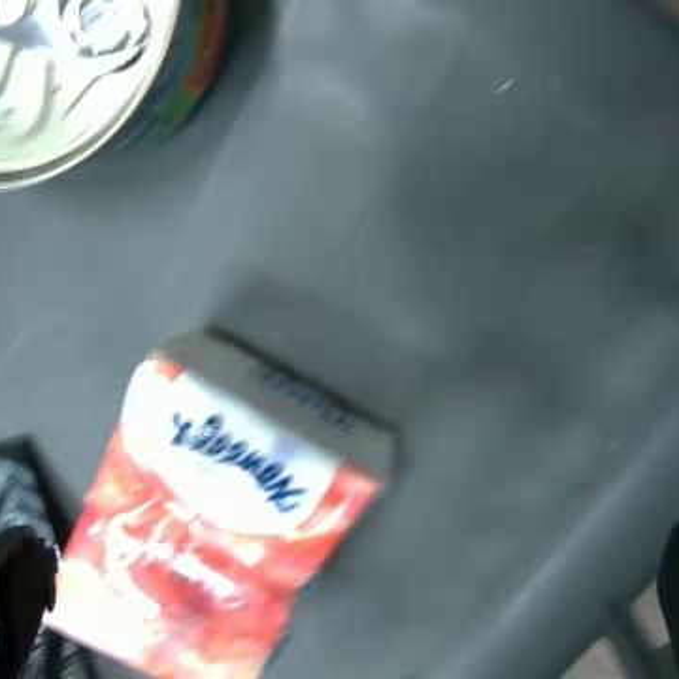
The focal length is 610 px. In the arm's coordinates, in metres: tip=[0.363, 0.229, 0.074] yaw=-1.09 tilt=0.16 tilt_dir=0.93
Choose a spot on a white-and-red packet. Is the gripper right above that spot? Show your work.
White-and-red packet: pixel (244, 472)
Spot straight below the gripper: (363, 447)
Gap right in the picture ≈ -0.024 m
Gap up in the picture ≈ -0.003 m
Picture right, in the arm's axes = (cos(yaw), sin(yaw)) = (cos(-1.09), sin(-1.09)) = (0.462, -0.887)
Picture up, in the arm's axes = (-sin(yaw), cos(yaw)) = (0.887, 0.462)
Move = gap right × picture right + gap up × picture up = -0.024 × (0.462, -0.887) + (-0.003) × (0.887, 0.462) = (-0.014, 0.020) m
Goal = tip + move = (0.363, 0.229) + (-0.014, 0.020) = (0.349, 0.249) m
Distance to move = √((-0.014)² + 0.020²) = 0.024 m
Lined up (within 0.02 m)? 0.024 ≥ 0.02, so no
